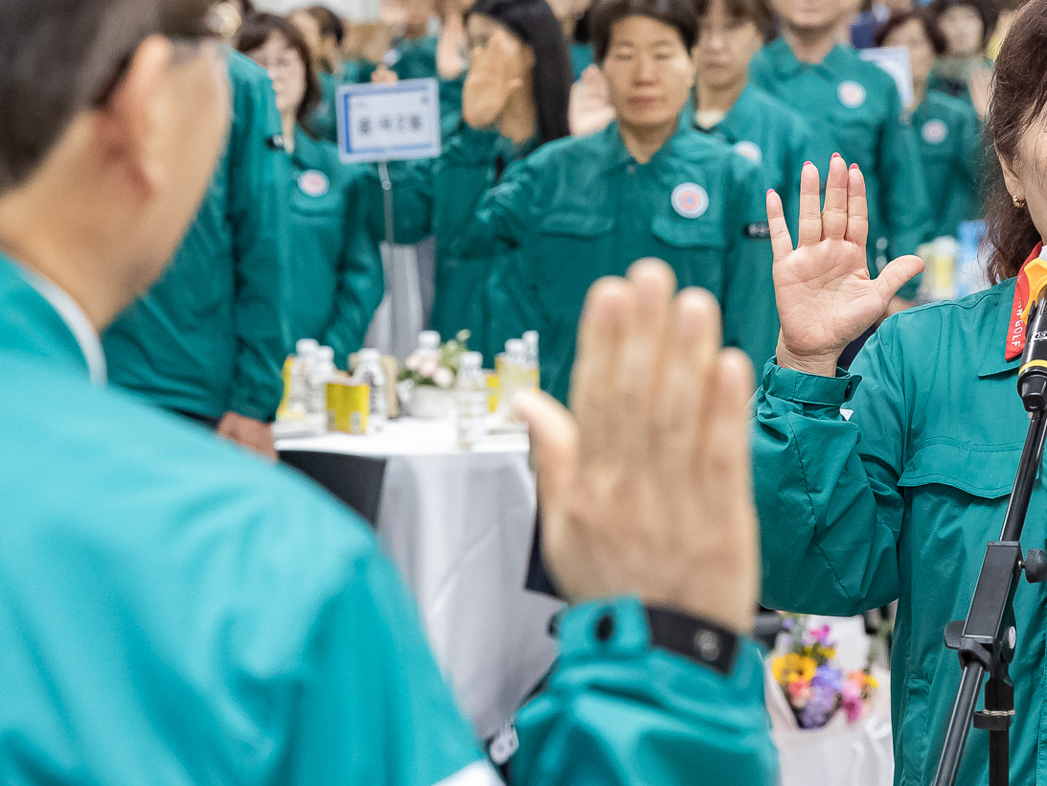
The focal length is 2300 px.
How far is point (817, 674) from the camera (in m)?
4.51
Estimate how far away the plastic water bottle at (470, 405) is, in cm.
510.2
